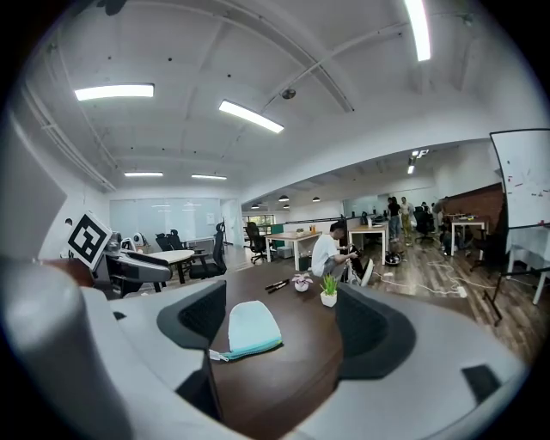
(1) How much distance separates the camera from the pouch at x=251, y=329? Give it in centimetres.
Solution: 32.0 centimetres
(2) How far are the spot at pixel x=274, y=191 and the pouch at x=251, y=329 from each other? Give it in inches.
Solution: 164.9 inches
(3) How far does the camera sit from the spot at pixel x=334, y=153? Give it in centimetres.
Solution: 260.6 centimetres
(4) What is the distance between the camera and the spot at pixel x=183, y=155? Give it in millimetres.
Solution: 3556 millimetres
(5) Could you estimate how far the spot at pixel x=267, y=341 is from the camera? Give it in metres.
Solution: 0.271 metres
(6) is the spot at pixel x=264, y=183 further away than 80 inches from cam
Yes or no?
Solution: yes
